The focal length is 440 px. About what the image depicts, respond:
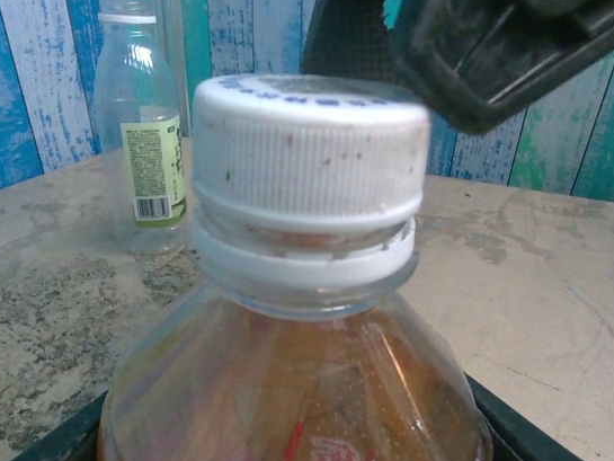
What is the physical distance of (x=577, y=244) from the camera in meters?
0.438

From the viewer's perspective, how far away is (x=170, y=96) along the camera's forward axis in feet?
1.121

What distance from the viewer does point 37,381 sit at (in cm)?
24.7

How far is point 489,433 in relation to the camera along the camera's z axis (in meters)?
0.070

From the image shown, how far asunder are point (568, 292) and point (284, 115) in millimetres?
384

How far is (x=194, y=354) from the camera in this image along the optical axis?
0.062 meters

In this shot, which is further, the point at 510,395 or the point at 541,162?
the point at 541,162

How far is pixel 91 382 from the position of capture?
24.8 centimetres

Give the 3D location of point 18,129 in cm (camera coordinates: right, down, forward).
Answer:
(-35.7, -12.5, 52.9)

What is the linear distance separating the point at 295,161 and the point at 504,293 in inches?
13.82

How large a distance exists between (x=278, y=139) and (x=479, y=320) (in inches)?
12.29

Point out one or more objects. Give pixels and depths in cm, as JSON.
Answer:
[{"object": "amber bottle", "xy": [300, 410], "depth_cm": 5.6}]

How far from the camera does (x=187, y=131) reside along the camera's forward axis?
2.583ft

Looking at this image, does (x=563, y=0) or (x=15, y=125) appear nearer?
(x=563, y=0)

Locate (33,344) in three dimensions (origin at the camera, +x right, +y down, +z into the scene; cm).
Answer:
(-17.7, 7.4, 27.4)

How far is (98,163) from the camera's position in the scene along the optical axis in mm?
593

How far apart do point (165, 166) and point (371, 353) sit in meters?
0.319

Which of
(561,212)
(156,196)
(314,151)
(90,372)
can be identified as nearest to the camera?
(314,151)
